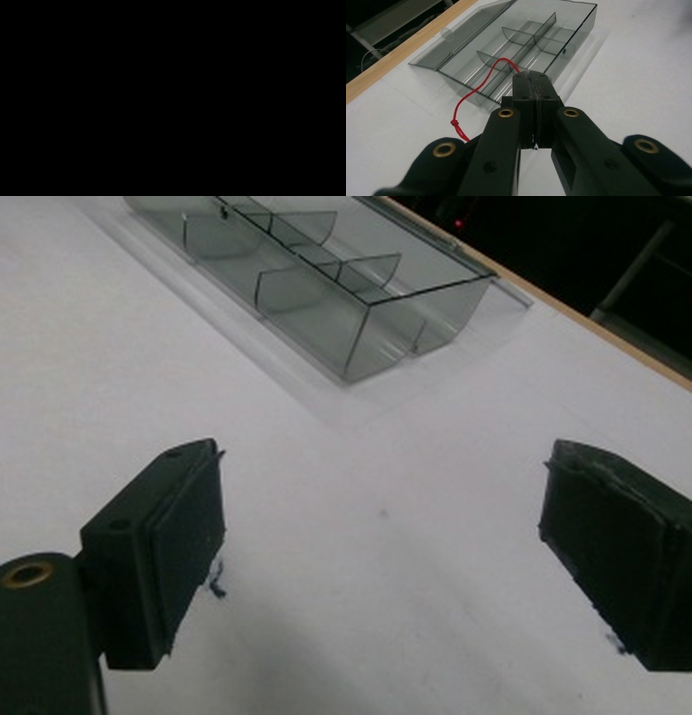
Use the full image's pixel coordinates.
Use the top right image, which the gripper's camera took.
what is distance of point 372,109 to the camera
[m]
0.26

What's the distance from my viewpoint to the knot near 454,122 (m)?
0.21

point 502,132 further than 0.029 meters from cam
yes

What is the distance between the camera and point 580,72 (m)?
0.22

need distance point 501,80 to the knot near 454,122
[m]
0.08

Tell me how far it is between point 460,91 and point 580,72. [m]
0.16

